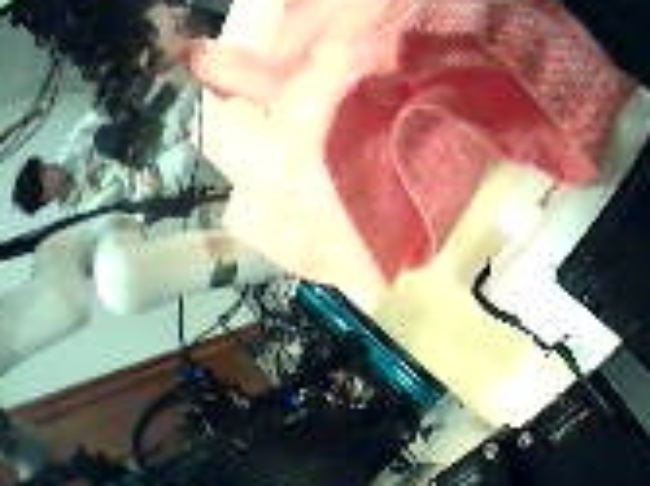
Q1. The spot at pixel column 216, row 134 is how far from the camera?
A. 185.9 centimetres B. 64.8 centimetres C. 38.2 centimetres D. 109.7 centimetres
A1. B

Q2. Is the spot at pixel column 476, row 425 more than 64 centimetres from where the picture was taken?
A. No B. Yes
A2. A

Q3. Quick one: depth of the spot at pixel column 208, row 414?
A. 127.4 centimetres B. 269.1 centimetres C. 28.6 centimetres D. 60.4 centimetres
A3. C

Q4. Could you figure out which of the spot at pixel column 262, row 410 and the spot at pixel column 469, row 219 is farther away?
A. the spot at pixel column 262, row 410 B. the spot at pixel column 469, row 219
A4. A

